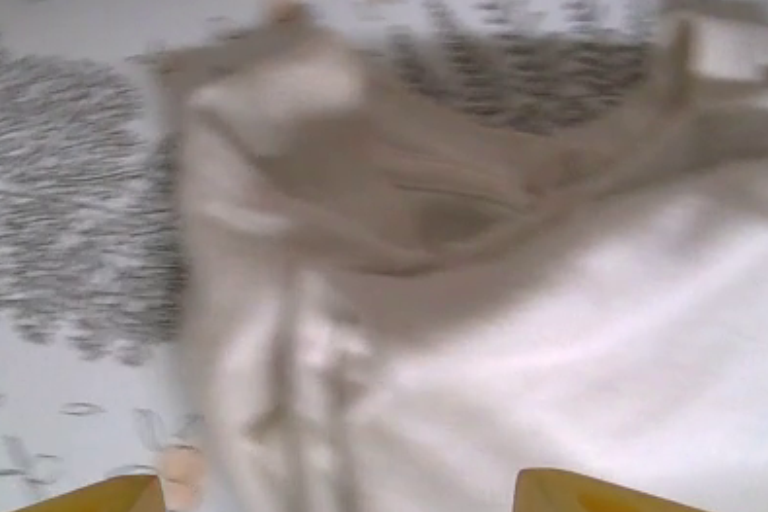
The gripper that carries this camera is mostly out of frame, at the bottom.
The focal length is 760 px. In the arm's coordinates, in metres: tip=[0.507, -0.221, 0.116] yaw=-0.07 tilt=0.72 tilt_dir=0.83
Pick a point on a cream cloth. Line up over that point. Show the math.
Cream cloth: at (755, 390)
Where the gripper would land: (140, 409)
Error right in the image ≈ 0.160 m
Error up in the image ≈ -0.002 m
Image right, in the arm's axes = (cos(yaw), sin(yaw)) = (cos(-0.07), sin(-0.07)) = (0.998, -0.070)
Image up, in the arm's axes = (-sin(yaw), cos(yaw)) = (0.070, 0.998)
Move = error right · image right + error up · image up = 0.160 · (0.998, -0.070) + (-0.002) · (0.070, 0.998) = (0.160, -0.013) m
Goal = tip + move = (0.507, -0.221) + (0.160, -0.013) = (0.667, -0.234) m
Length of the move = √(0.160² + (-0.013)²) = 0.161 m
Lined up before moving (within 0.02 m)? 0.161 ≥ 0.02, so no
